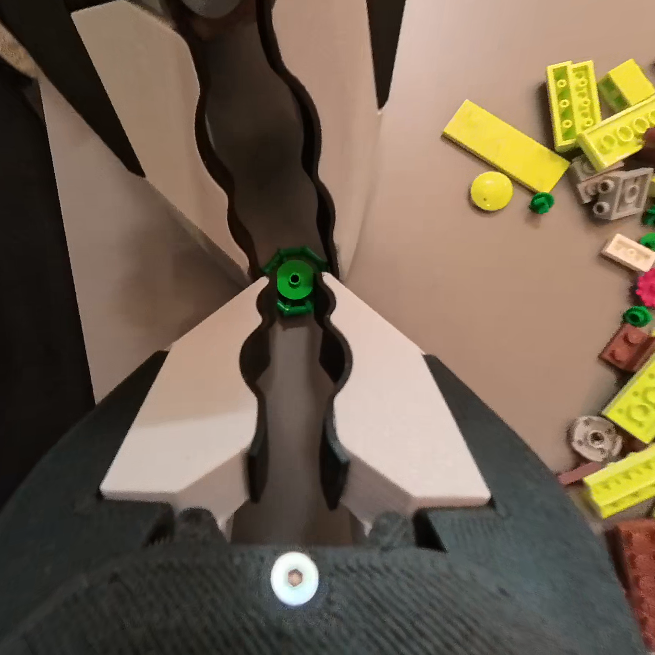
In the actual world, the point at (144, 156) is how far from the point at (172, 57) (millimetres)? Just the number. 27
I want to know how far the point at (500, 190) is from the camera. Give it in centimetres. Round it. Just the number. 16
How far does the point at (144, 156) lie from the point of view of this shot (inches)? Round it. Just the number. 4
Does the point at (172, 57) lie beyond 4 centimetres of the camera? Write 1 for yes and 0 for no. 1
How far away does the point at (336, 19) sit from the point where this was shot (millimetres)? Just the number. 95
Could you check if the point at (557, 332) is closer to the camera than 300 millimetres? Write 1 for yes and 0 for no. 1
